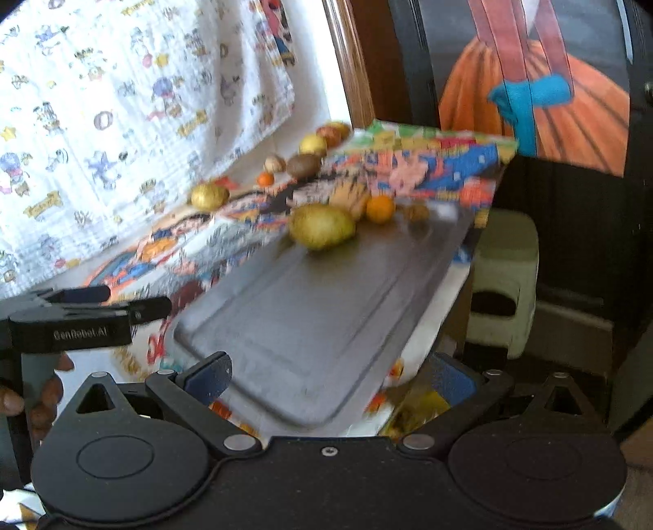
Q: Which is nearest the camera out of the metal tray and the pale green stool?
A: The metal tray.
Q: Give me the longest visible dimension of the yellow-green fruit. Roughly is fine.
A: 0.07 m.
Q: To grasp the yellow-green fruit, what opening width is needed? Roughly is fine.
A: 0.05 m.
